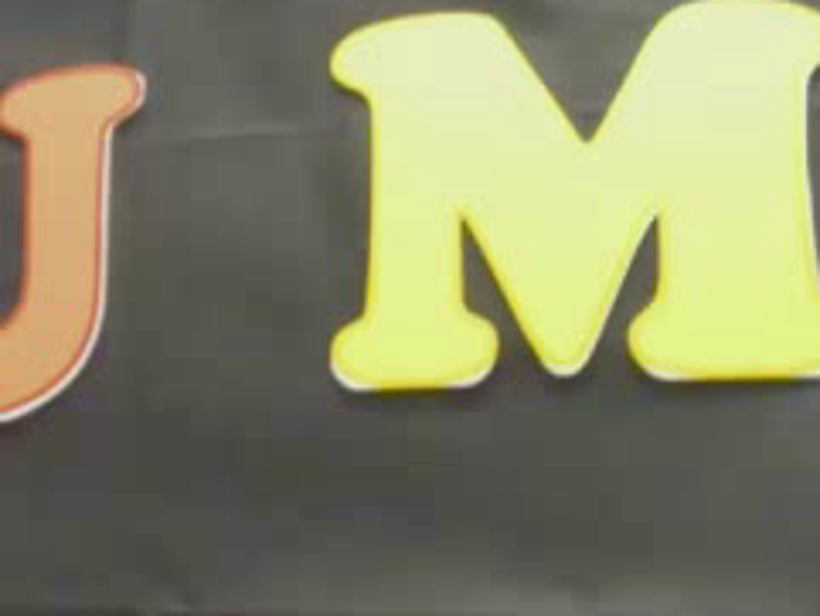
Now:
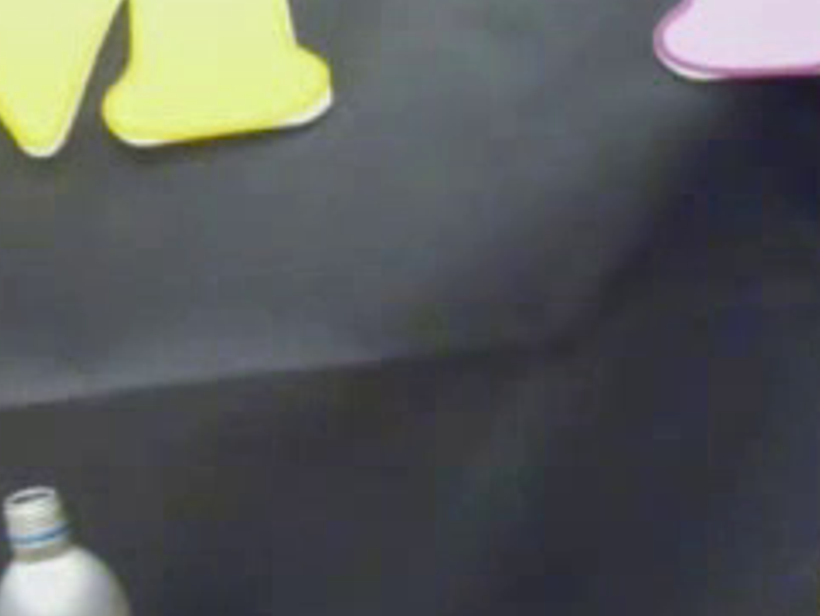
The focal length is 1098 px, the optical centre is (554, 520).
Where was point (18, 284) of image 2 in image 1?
[520, 494]
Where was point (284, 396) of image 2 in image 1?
out of view
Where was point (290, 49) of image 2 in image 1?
[818, 299]
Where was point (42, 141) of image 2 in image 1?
[564, 359]
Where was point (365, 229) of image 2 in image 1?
out of view
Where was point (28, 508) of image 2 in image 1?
out of view
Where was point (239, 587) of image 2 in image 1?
out of view
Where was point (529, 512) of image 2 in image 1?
out of view
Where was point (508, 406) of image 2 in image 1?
out of view
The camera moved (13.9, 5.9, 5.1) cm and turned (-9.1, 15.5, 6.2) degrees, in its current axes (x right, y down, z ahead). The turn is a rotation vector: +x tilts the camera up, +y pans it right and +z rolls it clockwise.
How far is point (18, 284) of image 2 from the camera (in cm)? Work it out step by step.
Same point in image 1: (520, 494)
Lens distortion: too large to triangulate
Estimated depth ≈ 67.8 cm
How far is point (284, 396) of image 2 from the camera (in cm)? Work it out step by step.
Same point in image 1: out of view, so can't triangulate
Estimated depth ≈ 73.2 cm
